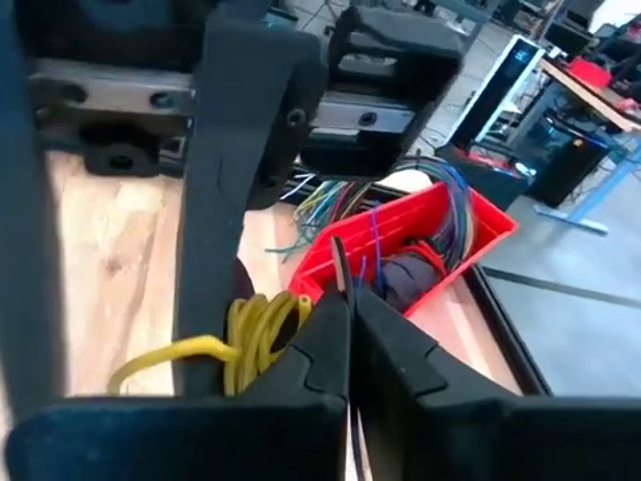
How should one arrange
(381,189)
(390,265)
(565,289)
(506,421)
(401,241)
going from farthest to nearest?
(565,289) → (381,189) → (401,241) → (390,265) → (506,421)

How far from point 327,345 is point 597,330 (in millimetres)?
2730

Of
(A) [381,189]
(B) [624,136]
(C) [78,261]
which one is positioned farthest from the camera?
(B) [624,136]

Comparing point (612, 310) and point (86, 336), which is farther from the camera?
point (612, 310)

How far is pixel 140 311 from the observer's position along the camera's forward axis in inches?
14.86

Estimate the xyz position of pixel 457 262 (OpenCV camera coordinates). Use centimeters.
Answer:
(16.6, 2.6, 52.7)

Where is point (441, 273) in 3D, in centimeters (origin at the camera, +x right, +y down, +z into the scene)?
(13.9, 3.8, 50.2)

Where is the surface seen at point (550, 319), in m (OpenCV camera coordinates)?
(1.184, 0.408, 2.237)

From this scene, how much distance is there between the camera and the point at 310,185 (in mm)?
595

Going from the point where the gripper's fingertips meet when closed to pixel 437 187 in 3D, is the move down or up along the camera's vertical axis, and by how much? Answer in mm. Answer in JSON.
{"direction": "up", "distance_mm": 86}

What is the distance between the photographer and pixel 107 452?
3.3cm

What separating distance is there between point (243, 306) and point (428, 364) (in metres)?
0.063

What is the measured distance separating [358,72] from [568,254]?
320.5 centimetres

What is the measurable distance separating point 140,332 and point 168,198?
0.191m

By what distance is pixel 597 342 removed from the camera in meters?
2.238

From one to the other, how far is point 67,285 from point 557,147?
3497mm

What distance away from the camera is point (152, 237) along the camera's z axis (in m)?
0.449

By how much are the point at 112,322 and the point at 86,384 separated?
59 mm

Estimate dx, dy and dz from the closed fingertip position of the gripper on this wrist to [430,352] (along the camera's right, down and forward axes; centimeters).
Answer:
(1.1, 0.1, -3.8)

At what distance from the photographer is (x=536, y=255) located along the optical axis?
8.869 ft

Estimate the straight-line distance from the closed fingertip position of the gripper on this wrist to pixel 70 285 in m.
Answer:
0.346

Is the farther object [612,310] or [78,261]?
[612,310]

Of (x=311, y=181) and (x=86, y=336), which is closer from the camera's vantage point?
(x=86, y=336)

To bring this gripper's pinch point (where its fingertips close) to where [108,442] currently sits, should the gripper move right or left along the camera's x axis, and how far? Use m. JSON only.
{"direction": "left", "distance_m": 0.024}

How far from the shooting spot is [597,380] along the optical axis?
79.15 inches

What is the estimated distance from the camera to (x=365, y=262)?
1.529 ft

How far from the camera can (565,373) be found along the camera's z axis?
1966 millimetres
